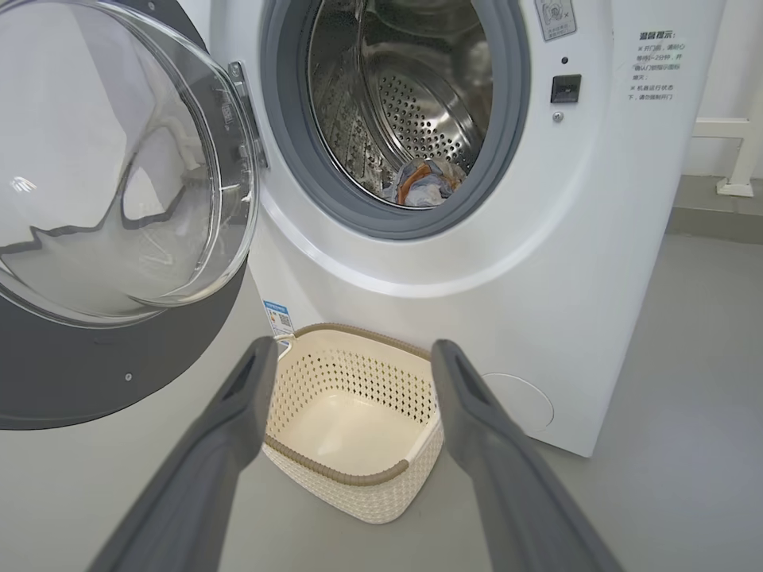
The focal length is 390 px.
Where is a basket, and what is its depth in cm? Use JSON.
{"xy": [354, 435], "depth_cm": 59.2}
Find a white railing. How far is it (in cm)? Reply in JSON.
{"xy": [757, 129], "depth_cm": 76.4}
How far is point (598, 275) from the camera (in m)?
0.355
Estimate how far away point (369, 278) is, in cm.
55.0
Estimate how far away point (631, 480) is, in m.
0.462
